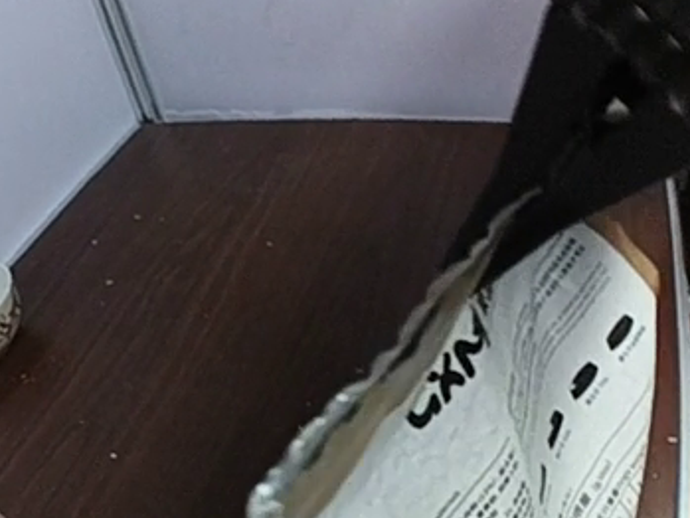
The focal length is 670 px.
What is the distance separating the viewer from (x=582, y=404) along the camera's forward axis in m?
0.257

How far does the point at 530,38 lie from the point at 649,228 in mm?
284

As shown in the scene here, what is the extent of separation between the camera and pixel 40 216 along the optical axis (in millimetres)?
797

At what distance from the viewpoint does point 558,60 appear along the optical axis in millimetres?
143

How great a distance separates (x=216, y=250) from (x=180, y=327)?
0.110m

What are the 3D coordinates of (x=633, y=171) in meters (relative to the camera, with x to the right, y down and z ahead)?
(0.066, -0.020, 0.142)

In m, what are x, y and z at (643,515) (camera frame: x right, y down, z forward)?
(0.197, 0.163, 0.383)

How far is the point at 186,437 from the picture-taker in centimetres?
49.3

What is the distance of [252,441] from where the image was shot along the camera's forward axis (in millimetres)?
482

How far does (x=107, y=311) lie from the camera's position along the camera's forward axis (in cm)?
62.7

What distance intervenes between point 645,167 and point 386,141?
64.7 centimetres

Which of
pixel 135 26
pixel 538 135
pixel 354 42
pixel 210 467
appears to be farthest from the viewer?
pixel 135 26

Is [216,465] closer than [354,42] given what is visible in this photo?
Yes

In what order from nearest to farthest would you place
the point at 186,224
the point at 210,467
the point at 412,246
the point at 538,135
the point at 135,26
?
the point at 538,135, the point at 210,467, the point at 412,246, the point at 186,224, the point at 135,26

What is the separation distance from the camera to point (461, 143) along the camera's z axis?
2.450 feet

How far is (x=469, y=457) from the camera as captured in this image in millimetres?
187

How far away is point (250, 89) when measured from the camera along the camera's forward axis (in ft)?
3.030

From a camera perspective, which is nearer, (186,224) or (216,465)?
(216,465)

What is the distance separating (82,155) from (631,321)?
78.3cm

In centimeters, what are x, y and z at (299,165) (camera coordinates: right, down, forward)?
(-5.2, -10.9, 77.0)

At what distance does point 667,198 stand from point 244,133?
527 mm

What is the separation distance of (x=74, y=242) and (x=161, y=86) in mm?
339

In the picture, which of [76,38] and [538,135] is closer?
[538,135]
